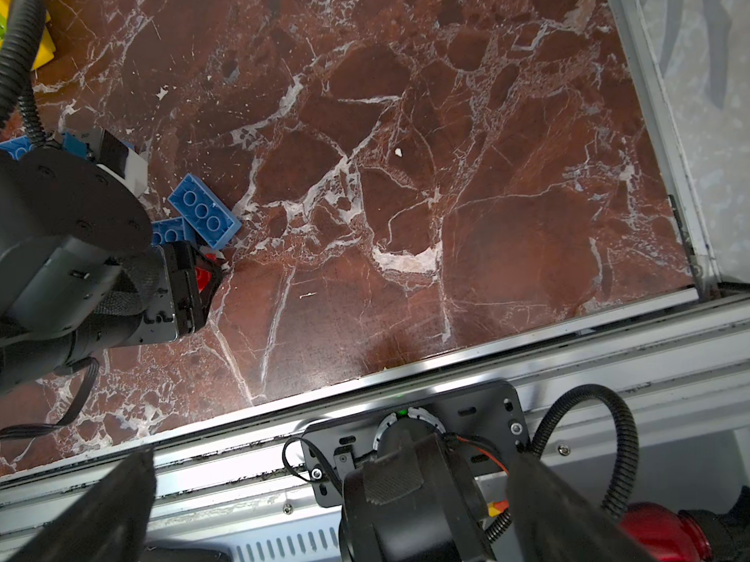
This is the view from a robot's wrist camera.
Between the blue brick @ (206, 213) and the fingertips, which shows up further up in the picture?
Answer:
The blue brick @ (206, 213)
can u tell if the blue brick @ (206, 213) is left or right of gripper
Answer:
Left
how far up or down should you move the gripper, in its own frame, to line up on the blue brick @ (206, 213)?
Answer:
2.6 centimetres down
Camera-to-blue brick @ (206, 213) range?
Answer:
34.5 centimetres
